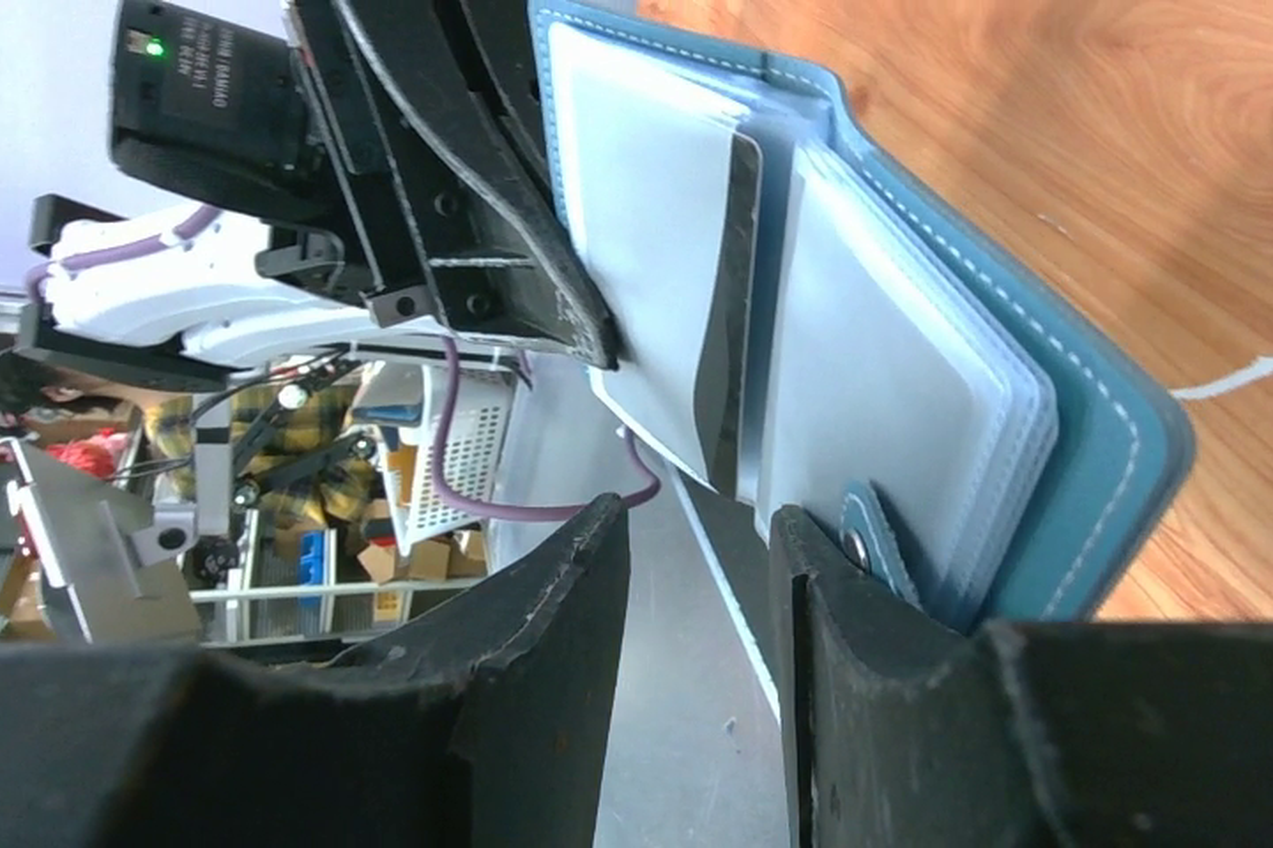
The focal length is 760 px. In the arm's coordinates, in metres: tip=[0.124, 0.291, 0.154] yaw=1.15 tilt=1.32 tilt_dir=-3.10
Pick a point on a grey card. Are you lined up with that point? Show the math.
Grey card: pixel (658, 265)
Spot straight below the gripper: (1135, 520)
Offset right in the image ≈ -0.003 m
Offset up in the image ≈ 0.050 m
Image right, in the arm's axes = (cos(yaw), sin(yaw)) = (cos(1.15), sin(1.15)) = (0.408, 0.913)
Image up, in the arm's axes = (-sin(yaw), cos(yaw)) = (-0.913, 0.408)
Move = offset right × image right + offset up × image up = -0.003 × (0.408, 0.913) + 0.050 × (-0.913, 0.408) = (-0.047, 0.018) m
New position = tip + move = (0.124, 0.291) + (-0.047, 0.018) = (0.077, 0.309) m
Length of the move = √((-0.047)² + 0.018²) = 0.050 m
Lined up (within 0.02 m)? 0.050 ≥ 0.02, so no
